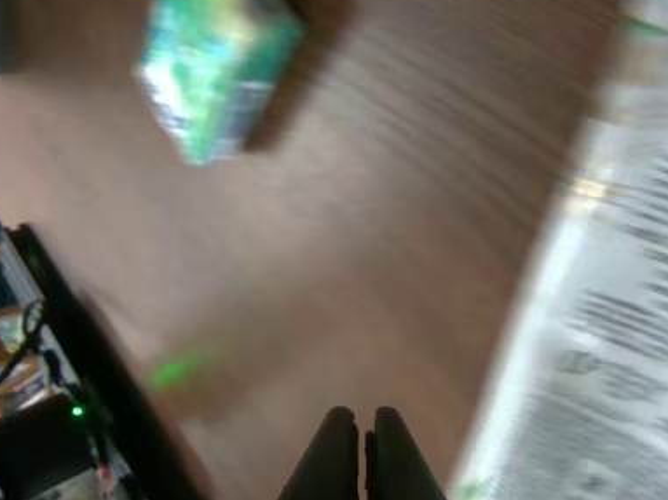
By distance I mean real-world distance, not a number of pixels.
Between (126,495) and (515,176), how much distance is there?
38.5 cm

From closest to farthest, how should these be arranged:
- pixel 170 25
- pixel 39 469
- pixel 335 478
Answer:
pixel 335 478, pixel 170 25, pixel 39 469

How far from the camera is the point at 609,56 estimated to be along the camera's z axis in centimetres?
13.4

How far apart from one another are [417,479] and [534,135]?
114 mm

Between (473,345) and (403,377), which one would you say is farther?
(403,377)

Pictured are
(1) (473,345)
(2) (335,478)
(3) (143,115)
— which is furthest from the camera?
(3) (143,115)

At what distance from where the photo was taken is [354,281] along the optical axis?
22.6 centimetres

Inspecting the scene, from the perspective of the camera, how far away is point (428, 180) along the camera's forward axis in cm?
18.5

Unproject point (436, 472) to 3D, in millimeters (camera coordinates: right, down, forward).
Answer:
(41, 87, 222)

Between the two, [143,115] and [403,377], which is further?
[143,115]

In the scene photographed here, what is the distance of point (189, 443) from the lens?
0.400 m

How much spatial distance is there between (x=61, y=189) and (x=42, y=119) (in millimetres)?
54

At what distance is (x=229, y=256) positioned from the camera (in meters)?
0.290

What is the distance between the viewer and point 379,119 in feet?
0.633

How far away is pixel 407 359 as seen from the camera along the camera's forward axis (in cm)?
21.7

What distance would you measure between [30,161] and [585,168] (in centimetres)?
46.2

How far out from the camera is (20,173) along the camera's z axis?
50.8 cm

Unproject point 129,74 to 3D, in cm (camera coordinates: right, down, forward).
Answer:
(-11.2, -9.7, 31.1)

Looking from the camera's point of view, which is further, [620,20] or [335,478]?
[620,20]

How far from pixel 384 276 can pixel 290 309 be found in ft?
0.220

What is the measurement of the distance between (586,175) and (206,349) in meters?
0.252

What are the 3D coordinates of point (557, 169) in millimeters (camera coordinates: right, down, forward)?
(62, -22, 152)

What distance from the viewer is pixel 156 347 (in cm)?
39.3
